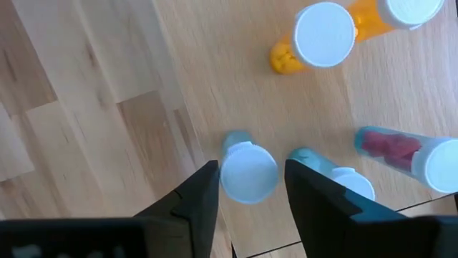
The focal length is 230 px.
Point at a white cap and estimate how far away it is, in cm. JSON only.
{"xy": [323, 34], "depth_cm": 9.5}
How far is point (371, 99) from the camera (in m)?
0.168
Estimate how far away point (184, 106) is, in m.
0.205
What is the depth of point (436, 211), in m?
0.236
